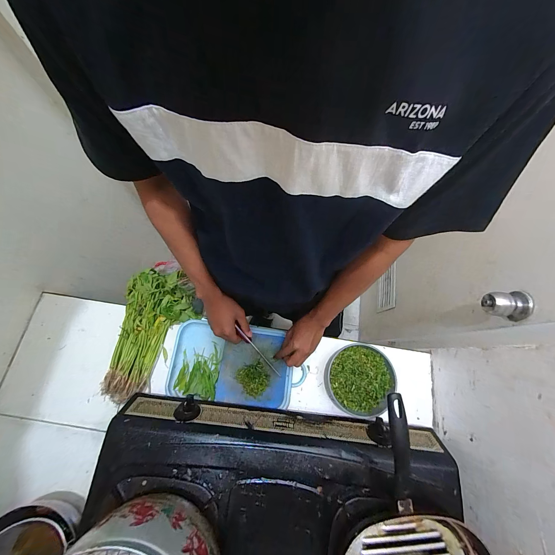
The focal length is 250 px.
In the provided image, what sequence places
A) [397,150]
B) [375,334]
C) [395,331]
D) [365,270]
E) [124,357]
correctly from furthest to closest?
[375,334], [395,331], [124,357], [365,270], [397,150]

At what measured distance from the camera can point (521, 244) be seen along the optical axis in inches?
21.26

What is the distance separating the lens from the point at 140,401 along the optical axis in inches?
21.28

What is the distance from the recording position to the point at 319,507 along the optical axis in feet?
1.485

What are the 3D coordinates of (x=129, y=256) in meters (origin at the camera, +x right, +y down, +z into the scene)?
(-0.619, -0.089, 1.026)

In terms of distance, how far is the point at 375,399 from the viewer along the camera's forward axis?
574 millimetres

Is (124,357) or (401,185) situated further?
(124,357)

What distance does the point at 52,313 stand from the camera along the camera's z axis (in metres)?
0.661

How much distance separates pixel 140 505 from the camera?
37.3 centimetres

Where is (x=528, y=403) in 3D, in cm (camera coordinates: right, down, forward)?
(41.3, 20.7, 40.5)

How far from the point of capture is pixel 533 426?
0.391 metres

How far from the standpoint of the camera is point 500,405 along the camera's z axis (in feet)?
1.480

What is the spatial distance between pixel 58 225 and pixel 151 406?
59.1cm

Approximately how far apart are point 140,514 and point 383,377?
0.515 meters

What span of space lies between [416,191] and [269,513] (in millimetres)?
576

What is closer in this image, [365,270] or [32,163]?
[365,270]

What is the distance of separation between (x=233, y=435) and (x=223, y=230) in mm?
409

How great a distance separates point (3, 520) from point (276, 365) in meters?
0.590

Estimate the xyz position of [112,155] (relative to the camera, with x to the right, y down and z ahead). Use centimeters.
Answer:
(-21.8, -16.1, 32.4)

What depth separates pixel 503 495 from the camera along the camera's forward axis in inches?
16.65

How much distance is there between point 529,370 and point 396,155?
46.2 centimetres

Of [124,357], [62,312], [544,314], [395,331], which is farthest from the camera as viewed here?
[395,331]

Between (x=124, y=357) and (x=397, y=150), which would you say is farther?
(x=124, y=357)
